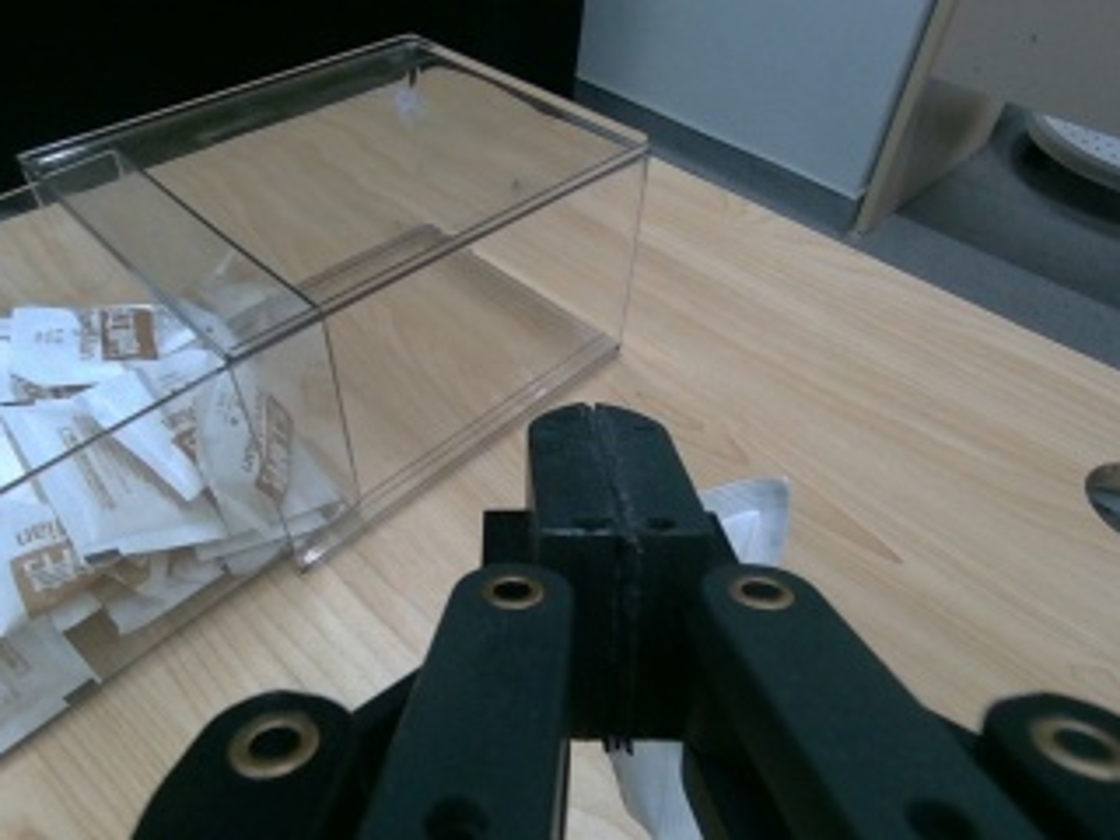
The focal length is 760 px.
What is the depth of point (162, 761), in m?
0.239
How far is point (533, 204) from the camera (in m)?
0.266
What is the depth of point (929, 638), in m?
0.274
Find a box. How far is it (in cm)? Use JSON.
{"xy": [271, 309], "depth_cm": 22.7}
